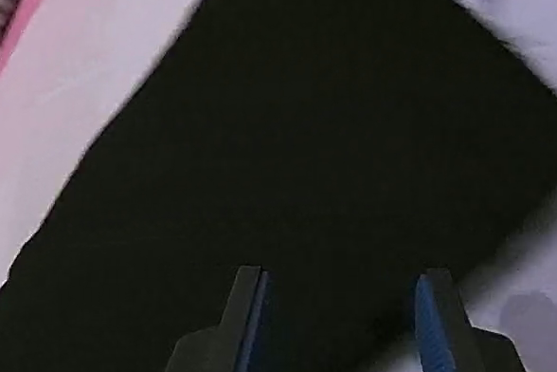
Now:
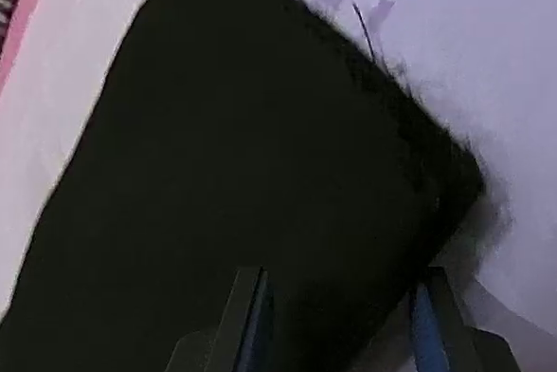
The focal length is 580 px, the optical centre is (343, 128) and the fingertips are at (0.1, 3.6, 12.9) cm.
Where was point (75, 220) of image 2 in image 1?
[125, 161]
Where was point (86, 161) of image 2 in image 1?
[148, 103]
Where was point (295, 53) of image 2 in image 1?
[413, 20]
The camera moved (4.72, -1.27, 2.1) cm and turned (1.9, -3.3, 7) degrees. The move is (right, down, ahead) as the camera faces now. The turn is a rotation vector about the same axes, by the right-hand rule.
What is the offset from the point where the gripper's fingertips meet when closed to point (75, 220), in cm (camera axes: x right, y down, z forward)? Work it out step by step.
Match in image 1: (125, 161)
Lens distortion: too large to triangulate
Depth ≈ 25.1 cm
Right of the camera ≈ -12.7 cm
Down from the camera ≈ 4.3 cm
Offset = (right, down, depth) - fingertips = (-12.7, 4.3, 25.1) - (0.1, 3.6, 12.9) = (-12.8, 0.7, 12.2) cm
If I closed now, would that point be between the fingertips? no
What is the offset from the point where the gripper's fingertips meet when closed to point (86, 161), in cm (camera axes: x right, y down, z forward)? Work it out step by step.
Match in image 1: (148, 103)
Lens distortion: too large to triangulate
Depth ≈ 25.6 cm
Right of the camera ≈ -12.2 cm
Down from the camera ≈ 1.6 cm
Offset = (right, down, depth) - fingertips = (-12.2, 1.6, 25.6) - (0.1, 3.6, 12.9) = (-12.3, -2.0, 12.7) cm
If I closed now, would that point be between the fingertips? no
